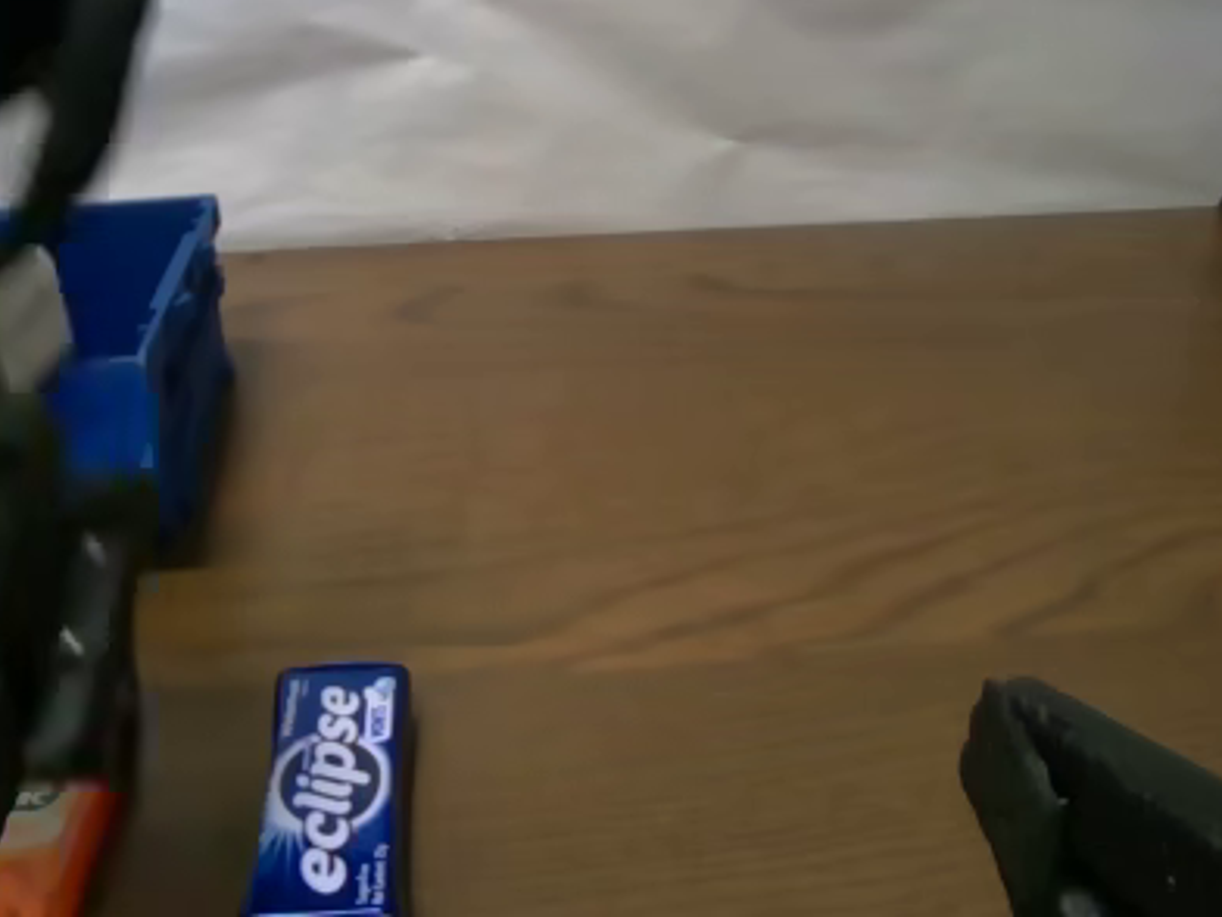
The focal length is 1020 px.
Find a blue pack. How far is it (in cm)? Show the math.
Pixel: (328, 790)
Opposite edges: (268, 788), (399, 790)
Span in the image = √((399 − 268)² + (790 − 788)²) = 131 px
Actual span ≈ 3.4 cm
Depth = focal length × actual span ÷ span in the image = 1020 × 3.4 ÷ 131 = 26.5 cm
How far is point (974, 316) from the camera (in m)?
0.53
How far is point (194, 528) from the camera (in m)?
0.39
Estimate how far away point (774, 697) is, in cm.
31.6
